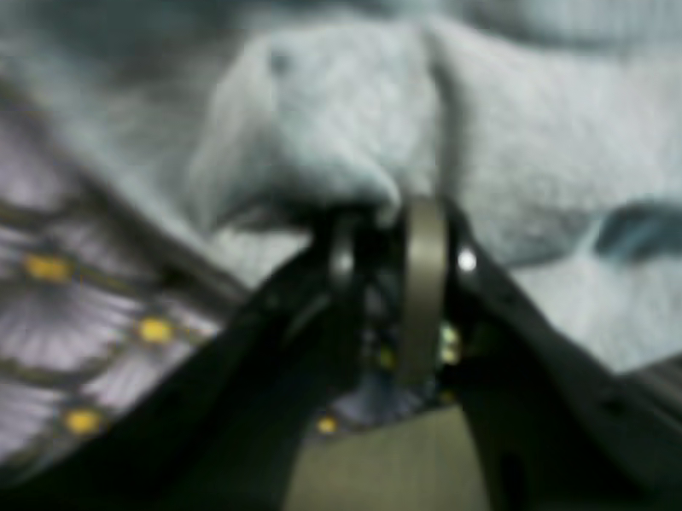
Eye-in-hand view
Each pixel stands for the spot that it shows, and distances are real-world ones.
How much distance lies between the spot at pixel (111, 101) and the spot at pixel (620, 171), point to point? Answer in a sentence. That's roughly 12.7 centimetres.
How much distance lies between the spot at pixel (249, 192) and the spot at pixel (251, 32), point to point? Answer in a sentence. That's roughly 3.4 centimetres.
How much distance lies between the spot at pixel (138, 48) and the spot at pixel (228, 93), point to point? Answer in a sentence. That's roughly 2.3 centimetres.
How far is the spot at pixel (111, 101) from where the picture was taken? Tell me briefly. Somewhere near 10.8 centimetres.
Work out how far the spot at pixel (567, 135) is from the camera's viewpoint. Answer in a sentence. That's 11.5 centimetres.
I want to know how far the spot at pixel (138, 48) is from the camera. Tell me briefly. 10.6 centimetres from the camera.
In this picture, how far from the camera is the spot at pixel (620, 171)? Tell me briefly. Around 12.0 centimetres.
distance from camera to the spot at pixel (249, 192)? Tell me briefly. About 10.3 centimetres.
